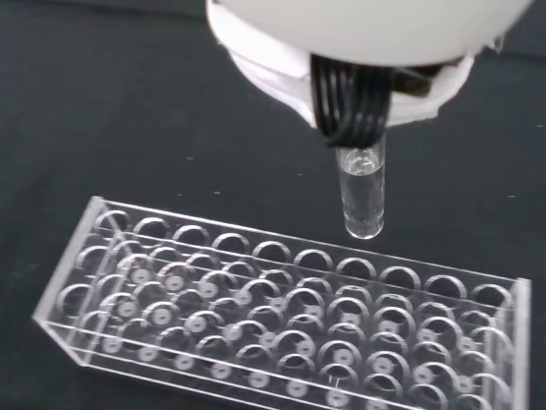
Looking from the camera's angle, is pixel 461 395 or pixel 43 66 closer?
pixel 461 395

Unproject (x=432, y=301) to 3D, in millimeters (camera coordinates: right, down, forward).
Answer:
(103, 62, 387)

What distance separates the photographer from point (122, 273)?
40.4 centimetres

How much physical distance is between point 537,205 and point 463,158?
0.204 feet

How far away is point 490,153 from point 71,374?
1.087 feet

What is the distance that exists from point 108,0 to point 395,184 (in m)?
0.325

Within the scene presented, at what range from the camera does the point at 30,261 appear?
0.420m

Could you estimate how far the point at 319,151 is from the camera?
461mm

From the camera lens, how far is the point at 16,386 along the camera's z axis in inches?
14.65

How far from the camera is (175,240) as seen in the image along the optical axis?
417 millimetres

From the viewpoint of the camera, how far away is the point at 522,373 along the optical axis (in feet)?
1.025

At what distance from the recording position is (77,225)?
0.434 metres

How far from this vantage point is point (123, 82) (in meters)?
0.510

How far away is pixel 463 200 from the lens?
43.2cm

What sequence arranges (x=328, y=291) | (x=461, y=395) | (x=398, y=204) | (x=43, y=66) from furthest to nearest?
1. (x=43, y=66)
2. (x=398, y=204)
3. (x=328, y=291)
4. (x=461, y=395)

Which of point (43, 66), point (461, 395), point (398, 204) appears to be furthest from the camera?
point (43, 66)

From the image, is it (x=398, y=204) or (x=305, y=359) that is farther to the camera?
(x=398, y=204)

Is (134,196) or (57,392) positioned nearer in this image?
(57,392)

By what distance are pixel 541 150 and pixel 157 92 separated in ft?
1.005

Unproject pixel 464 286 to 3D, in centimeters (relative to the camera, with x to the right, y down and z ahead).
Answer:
(12.6, 5.4, 39.2)

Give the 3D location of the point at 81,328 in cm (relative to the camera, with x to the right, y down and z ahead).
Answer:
(-10.6, 6.9, 33.7)

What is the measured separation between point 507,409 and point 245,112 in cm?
29.0

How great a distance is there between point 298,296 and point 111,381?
0.416 ft
